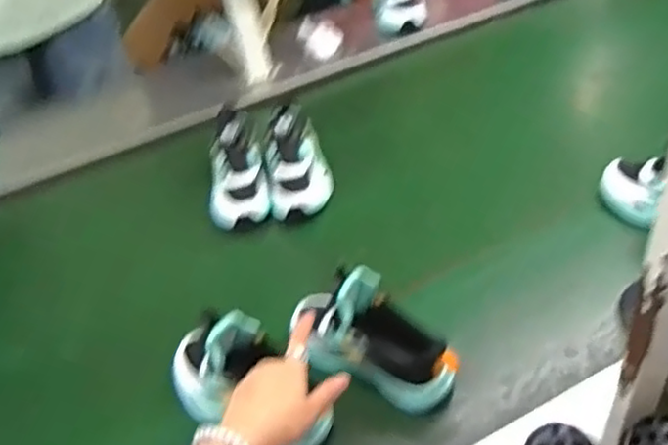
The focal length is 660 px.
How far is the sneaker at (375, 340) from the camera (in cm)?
72.3
